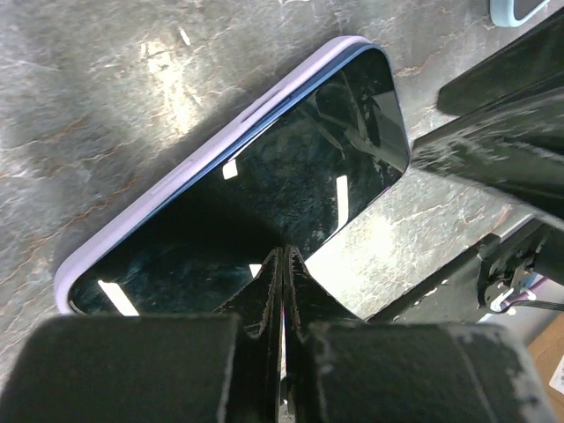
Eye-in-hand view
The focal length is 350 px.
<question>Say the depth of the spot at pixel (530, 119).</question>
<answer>Approx. 4.4 inches</answer>
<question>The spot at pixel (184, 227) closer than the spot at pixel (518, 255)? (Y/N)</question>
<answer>Y</answer>
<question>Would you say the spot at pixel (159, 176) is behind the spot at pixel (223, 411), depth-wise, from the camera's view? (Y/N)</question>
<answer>Y</answer>
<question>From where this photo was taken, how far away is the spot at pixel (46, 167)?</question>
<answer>Approx. 4.0 inches</answer>
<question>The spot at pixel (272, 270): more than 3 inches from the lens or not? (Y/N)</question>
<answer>Y</answer>
